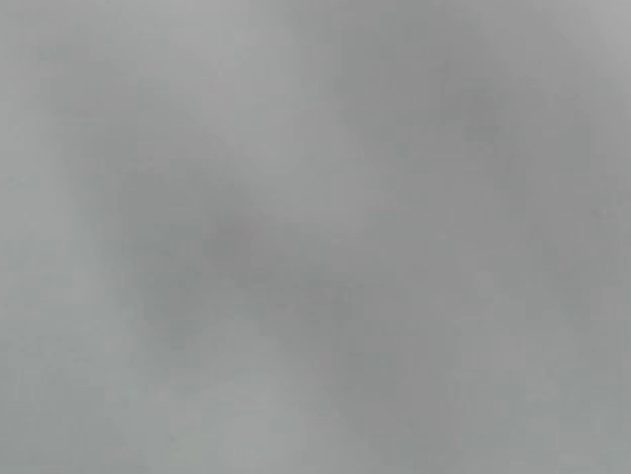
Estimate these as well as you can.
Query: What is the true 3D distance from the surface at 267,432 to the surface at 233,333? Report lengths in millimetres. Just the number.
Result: 30
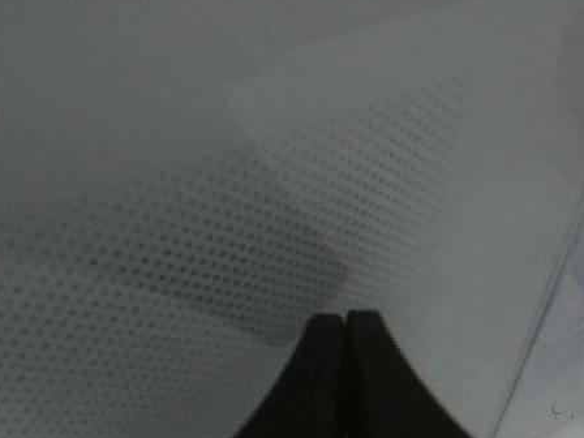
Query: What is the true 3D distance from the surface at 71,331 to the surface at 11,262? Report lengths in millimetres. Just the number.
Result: 17
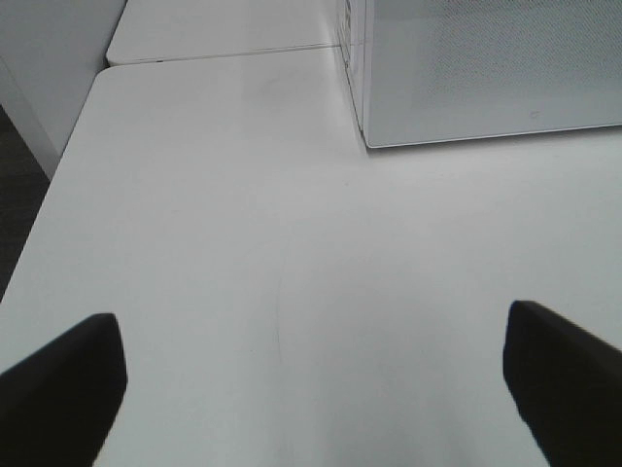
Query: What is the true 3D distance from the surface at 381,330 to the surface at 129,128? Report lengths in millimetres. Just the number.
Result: 415
